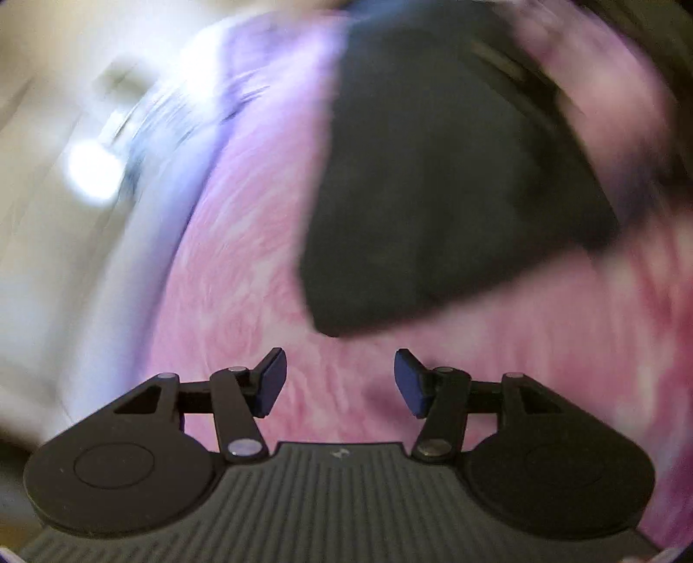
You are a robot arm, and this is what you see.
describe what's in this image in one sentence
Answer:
A black gripper at the bottom of the frame faces a blurry pink surface with a dark grey, soft-looking item lying on it.
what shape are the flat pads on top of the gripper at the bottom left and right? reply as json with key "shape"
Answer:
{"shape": "round"}
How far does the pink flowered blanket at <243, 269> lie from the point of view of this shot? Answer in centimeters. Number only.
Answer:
36.8
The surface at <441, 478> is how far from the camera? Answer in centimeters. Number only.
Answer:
4.9
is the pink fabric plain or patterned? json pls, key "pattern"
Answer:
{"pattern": "patterned, with blurry lighter and darker pink markings"}
